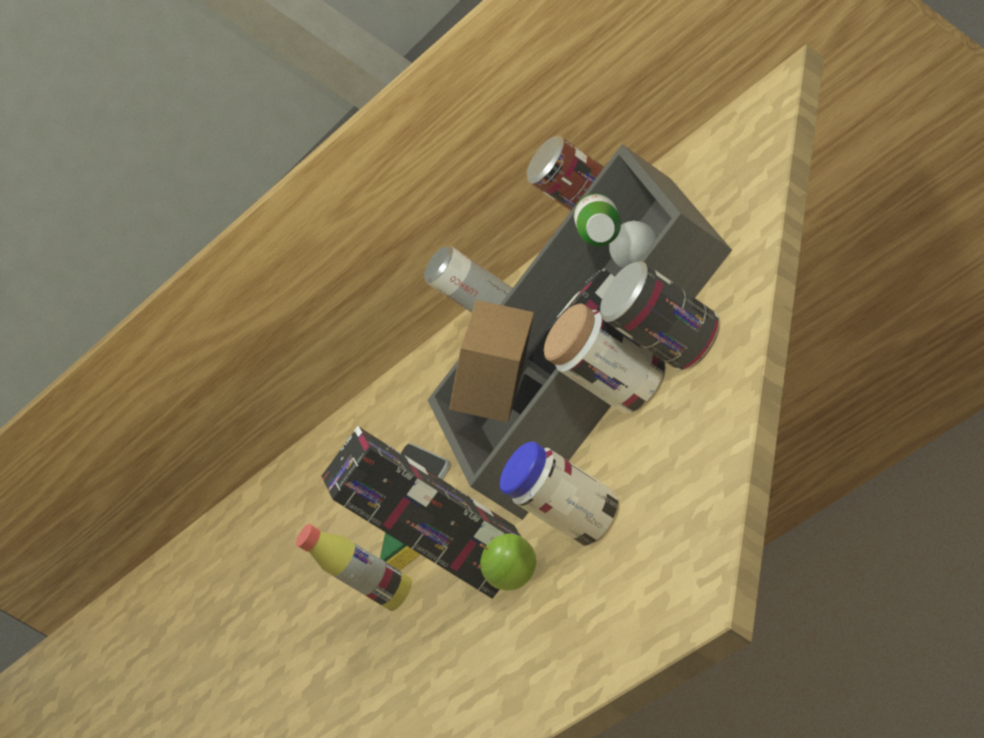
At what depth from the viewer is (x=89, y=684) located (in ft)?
13.598

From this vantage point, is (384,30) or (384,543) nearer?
(384,543)

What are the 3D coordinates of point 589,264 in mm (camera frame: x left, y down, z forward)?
(-115, -122, 3451)

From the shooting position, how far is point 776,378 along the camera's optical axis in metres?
3.008

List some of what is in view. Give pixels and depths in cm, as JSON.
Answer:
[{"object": "ball", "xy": [631, 243], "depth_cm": 331.8}]

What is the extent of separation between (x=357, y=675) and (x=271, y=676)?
0.793 ft

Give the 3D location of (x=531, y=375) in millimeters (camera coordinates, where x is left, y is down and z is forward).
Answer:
(-47, 7, 3460)

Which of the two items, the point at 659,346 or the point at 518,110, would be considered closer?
the point at 659,346

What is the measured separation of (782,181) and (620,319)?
258mm

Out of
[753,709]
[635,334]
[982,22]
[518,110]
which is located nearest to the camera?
[635,334]

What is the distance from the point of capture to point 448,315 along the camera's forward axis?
4.030 metres

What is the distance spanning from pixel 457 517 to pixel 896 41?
2.781 feet

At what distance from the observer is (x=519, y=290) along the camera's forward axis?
3.445 m

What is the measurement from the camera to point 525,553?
10.351 ft

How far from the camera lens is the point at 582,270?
3.452 meters

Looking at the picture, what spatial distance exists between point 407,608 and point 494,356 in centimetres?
32.6

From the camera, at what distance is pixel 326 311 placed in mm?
4062

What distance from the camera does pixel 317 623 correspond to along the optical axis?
11.786 feet
